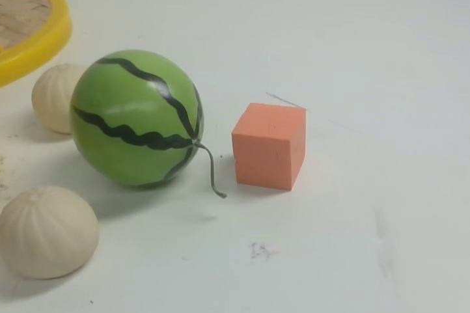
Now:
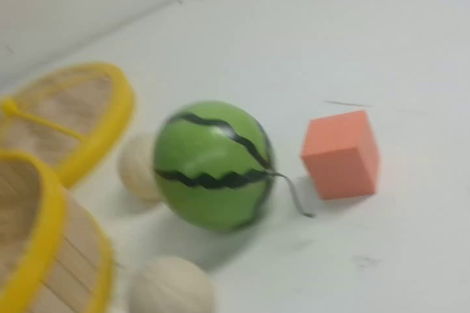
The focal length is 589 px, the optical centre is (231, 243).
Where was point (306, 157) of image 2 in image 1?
[236, 136]
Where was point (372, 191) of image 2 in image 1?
[288, 188]
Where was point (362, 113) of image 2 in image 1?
[302, 111]
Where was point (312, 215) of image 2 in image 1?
[224, 194]
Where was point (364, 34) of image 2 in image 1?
[319, 48]
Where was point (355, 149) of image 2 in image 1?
[287, 142]
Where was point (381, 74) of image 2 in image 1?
[325, 88]
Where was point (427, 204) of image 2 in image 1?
[336, 214]
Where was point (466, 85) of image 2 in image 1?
[399, 122]
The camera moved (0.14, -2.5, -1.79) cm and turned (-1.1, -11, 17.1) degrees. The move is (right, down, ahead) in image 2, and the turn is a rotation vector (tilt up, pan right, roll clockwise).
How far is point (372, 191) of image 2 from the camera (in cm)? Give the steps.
In image 1: (288, 188)
Lens distortion: small
With the camera's turn undone = (288, 188) rotated by (1.1, 11, -17.1) degrees = (383, 142)
Disparity in y = 142 - 191 = -49 px
Pixels from centre = 142 - 243 = -101 px
Depth = (focal length * move down - pixels from centre * move ahead) / disparity = (589 * (-2.5) - (-101) * (-1.79)) / (-49) = (-1472.5 - 180.79) / (-49) = -1653.29 / (-49) = 33.7 cm
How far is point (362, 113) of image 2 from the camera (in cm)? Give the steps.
In image 1: (302, 111)
Lens distortion: small
With the camera's turn undone = (302, 111) rotated by (1.1, 11, -17.1) degrees = (373, 61)
Disparity in y = 61 - 113 = -52 px
Pixels from centre = 61 - 243 = -182 px
Depth = (focal length * move down - pixels from centre * move ahead) / disparity = (589 * (-2.5) - (-182) * (-1.79)) / (-52) = (-1472.5 - 325.78) / (-52) = -1798.28 / (-52) = 34.6 cm
